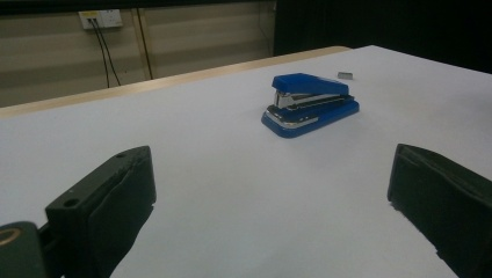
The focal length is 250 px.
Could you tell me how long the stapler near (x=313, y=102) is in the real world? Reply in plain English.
The longest visible dimension of the stapler near (x=313, y=102) is 111 mm.
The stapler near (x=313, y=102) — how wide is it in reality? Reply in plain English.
To grasp the stapler near (x=313, y=102), the gripper must open about 69 mm.
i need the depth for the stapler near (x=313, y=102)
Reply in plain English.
The distance between the camera and the stapler near (x=313, y=102) comes out to 306 mm.
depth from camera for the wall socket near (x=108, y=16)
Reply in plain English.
The estimated depth of the wall socket near (x=108, y=16) from the camera is 1201 mm.
